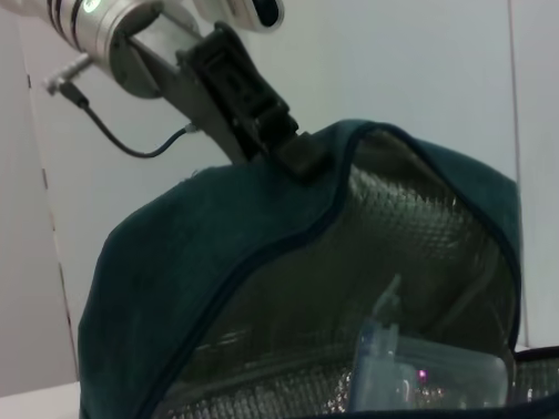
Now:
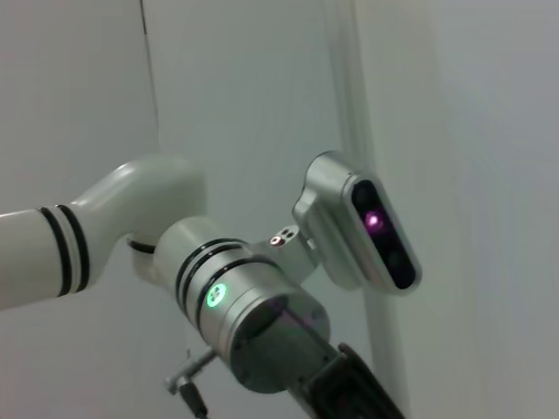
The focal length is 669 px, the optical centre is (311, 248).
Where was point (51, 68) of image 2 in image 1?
out of view
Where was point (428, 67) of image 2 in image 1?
out of view
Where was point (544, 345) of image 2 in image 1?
hidden
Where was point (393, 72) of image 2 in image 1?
out of view
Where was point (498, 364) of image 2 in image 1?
hidden
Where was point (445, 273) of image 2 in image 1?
[304, 81]
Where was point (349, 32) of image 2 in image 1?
out of view
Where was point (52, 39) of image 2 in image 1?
out of view
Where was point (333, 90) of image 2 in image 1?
out of view
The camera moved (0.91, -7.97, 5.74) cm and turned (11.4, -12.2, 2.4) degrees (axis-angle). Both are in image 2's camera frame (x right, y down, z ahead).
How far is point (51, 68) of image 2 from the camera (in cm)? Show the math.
In image 1: out of view, so can't triangulate
Depth ≈ 122.8 cm
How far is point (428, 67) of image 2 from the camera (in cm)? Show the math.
In image 1: out of view, so can't triangulate
Depth ≈ 84.7 cm
